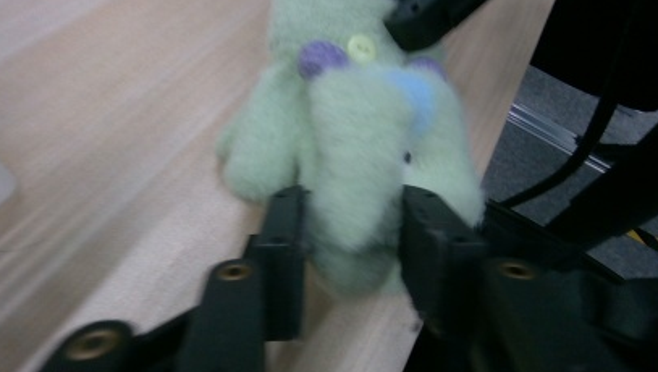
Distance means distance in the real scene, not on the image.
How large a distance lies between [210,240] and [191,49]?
0.092 metres

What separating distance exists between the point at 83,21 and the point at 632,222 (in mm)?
483

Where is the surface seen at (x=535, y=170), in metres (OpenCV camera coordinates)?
(0.653, -0.048, 1.110)

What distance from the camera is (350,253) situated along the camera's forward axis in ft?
0.288

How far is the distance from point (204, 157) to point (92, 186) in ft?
0.128

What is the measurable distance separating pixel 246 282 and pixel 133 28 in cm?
15.0

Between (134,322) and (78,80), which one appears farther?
(78,80)

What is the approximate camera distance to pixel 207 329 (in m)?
0.053

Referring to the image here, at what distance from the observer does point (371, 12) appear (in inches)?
4.98

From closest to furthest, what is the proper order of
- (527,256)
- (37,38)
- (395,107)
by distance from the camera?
(395,107) → (37,38) → (527,256)

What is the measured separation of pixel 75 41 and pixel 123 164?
6.6 cm

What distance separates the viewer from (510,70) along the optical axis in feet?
0.659

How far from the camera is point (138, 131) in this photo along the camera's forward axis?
0.444 feet

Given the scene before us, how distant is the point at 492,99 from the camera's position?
0.187 m

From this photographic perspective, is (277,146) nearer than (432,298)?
No

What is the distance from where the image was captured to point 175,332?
0.062 m

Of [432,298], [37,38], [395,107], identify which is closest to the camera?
[432,298]

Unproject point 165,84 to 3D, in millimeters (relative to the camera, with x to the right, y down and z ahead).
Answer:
(-69, -43, 148)

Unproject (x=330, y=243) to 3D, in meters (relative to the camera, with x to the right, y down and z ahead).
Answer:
(0.000, 0.014, 0.088)

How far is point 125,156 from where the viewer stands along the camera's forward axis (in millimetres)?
130

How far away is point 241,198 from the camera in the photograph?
0.130 m

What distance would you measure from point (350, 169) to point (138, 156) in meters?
0.088
